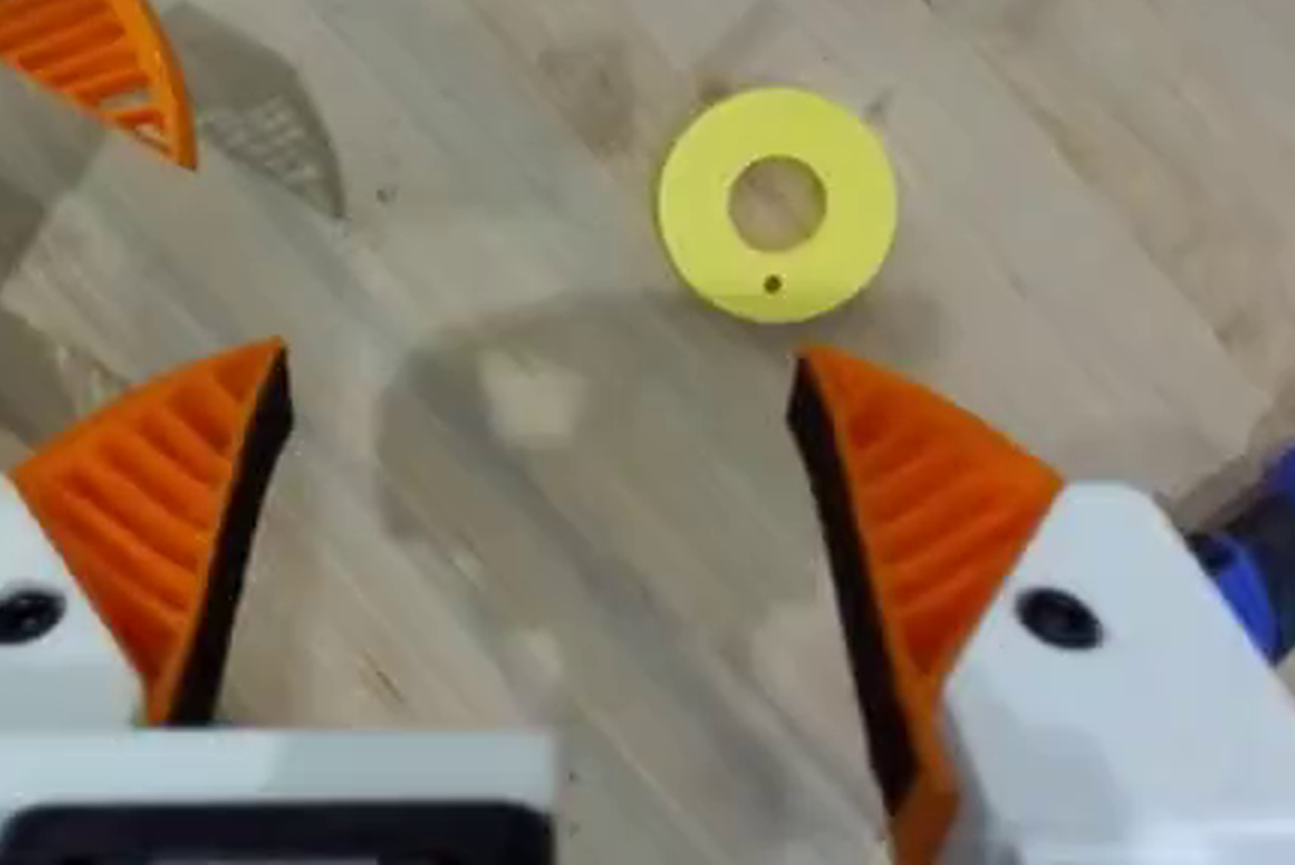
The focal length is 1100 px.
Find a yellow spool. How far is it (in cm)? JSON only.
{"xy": [775, 203], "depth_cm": 42.8}
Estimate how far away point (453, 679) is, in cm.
44.2
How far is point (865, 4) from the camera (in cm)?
42.7
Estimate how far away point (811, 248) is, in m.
0.415
